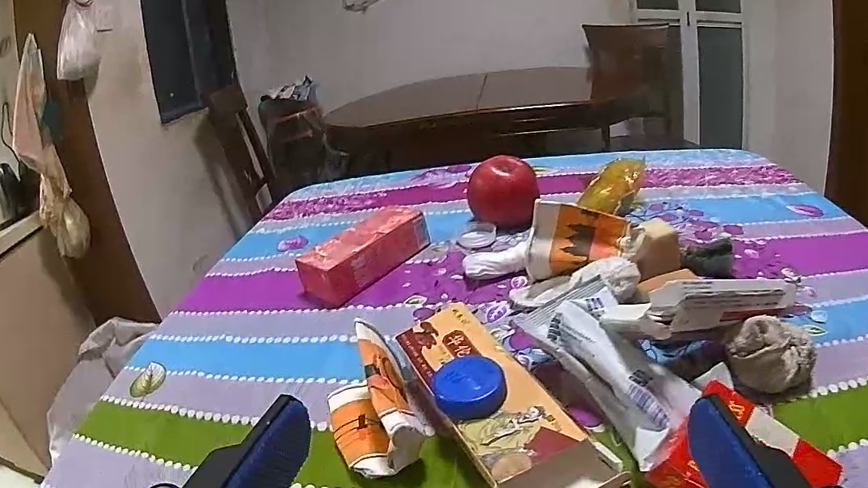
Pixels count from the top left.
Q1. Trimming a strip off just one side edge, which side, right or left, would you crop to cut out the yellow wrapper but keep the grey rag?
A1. left

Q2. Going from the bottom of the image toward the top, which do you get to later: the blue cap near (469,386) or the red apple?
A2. the red apple

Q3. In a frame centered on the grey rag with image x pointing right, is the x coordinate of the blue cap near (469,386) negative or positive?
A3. negative

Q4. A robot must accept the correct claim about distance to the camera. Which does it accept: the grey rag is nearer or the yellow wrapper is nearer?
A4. the grey rag is nearer

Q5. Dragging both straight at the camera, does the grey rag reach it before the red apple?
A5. yes

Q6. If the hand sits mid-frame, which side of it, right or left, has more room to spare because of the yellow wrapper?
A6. left

